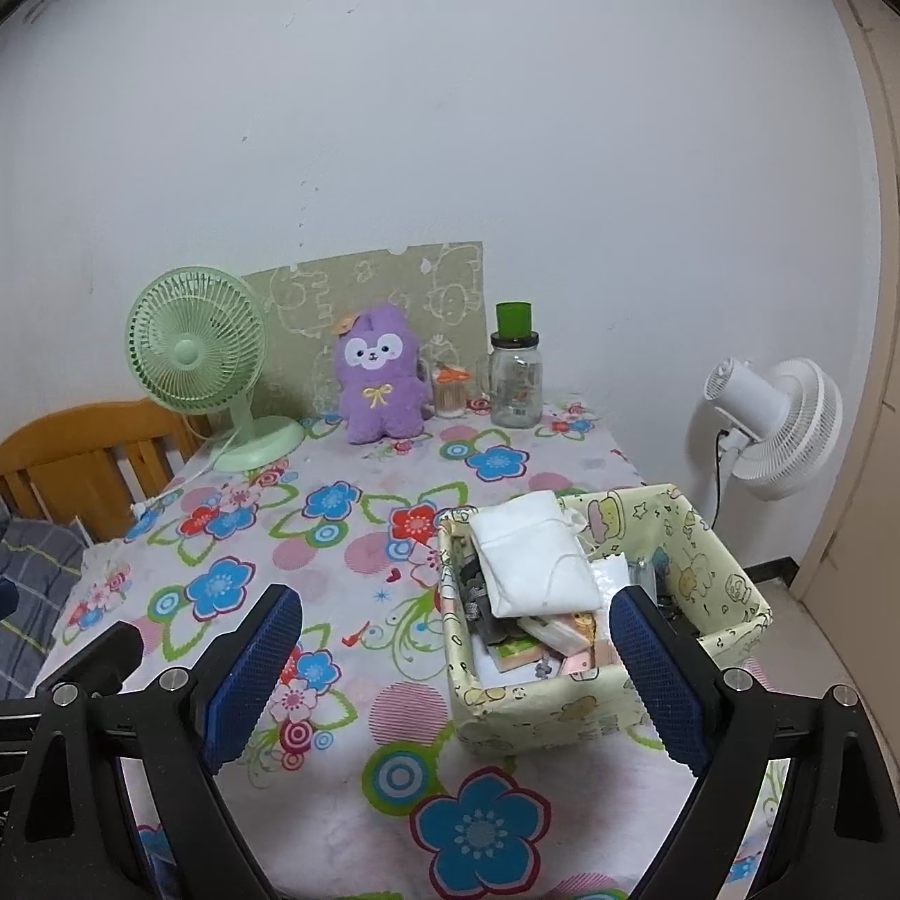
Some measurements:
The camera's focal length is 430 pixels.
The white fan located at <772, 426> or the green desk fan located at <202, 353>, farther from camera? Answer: The white fan.
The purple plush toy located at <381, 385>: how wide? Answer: 0.125 metres.
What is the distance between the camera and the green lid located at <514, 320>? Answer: 0.572 metres.
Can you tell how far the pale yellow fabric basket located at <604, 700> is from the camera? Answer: 0.189 metres.
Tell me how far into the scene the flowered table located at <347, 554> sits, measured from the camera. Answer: 0.429 metres.
